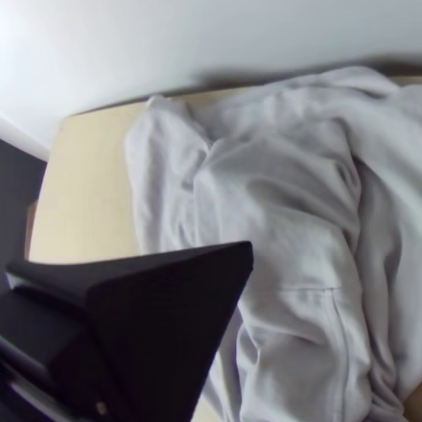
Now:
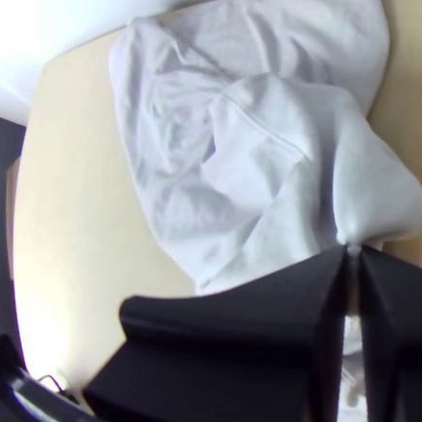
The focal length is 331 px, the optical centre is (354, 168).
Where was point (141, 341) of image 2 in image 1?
on the gripper
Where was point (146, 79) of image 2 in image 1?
[170, 185]
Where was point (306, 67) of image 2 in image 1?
[391, 215]
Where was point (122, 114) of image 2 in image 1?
[141, 224]
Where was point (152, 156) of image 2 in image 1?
hidden
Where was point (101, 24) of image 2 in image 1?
[119, 92]
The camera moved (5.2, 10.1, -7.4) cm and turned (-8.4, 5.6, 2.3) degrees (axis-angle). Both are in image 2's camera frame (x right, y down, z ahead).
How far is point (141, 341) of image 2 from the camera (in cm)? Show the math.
Match in image 1: it moves with the camera, so can't triangulate
Depth ≈ 3.6 cm
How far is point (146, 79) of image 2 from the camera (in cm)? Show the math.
Match in image 1: (170, 185)
Lens distortion: too large to triangulate
Depth ≈ 36.8 cm
